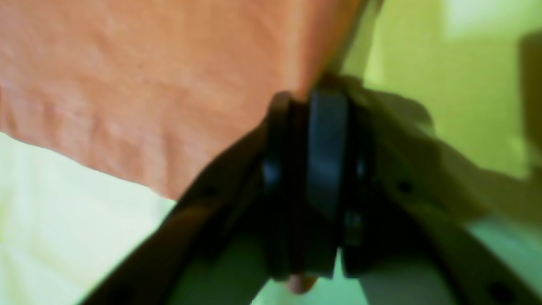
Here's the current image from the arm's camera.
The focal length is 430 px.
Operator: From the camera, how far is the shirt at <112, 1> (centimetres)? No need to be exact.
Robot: roughly 14cm
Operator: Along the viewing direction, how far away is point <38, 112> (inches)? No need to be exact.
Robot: roughly 7in
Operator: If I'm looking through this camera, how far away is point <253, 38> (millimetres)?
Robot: roughly 119mm
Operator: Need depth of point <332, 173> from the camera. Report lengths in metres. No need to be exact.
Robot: roughly 0.09m
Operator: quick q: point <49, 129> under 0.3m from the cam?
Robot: yes
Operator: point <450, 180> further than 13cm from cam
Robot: no
